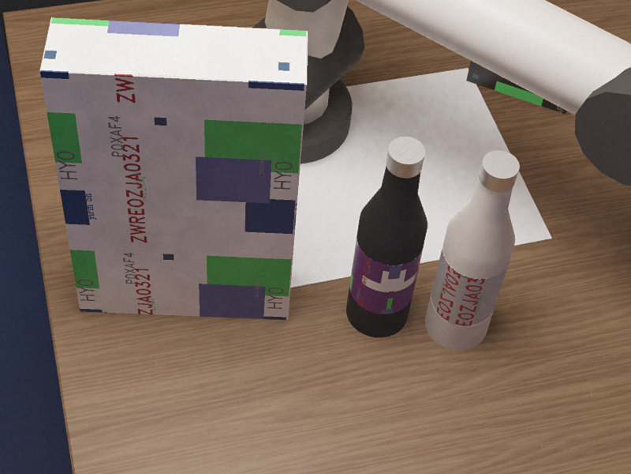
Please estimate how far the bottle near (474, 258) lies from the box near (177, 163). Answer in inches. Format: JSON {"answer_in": 10.4}
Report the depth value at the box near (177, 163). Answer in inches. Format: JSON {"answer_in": 37.2}
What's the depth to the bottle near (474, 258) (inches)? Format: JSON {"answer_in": 39.6}
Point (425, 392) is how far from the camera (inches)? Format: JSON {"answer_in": 42.7}
